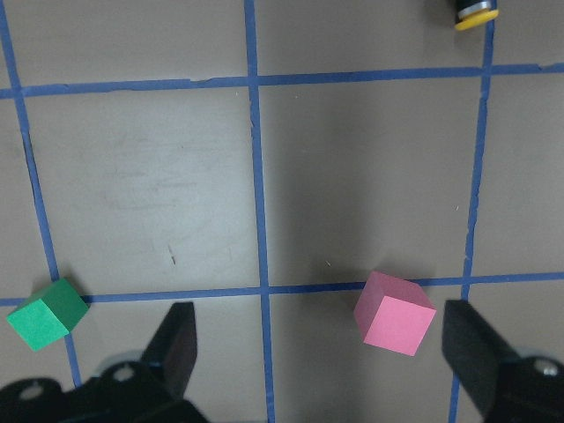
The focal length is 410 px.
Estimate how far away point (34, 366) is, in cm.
51.0
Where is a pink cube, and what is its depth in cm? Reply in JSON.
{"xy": [394, 312], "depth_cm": 43.5}
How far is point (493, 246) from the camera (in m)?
0.479
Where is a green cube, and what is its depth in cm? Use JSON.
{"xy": [48, 316], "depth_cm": 43.4}
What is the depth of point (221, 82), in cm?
41.9
